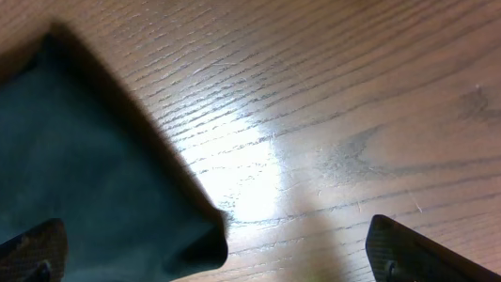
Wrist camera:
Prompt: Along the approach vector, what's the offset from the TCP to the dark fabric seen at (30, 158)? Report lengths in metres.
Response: Around 0.111 m forward.

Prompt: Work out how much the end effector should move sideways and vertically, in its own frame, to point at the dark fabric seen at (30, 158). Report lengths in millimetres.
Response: The gripper should go 129 mm to the left and 34 mm down.

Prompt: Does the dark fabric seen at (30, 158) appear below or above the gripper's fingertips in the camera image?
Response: In the camera image, the dark fabric seen at (30, 158) is above the gripper's fingertips.

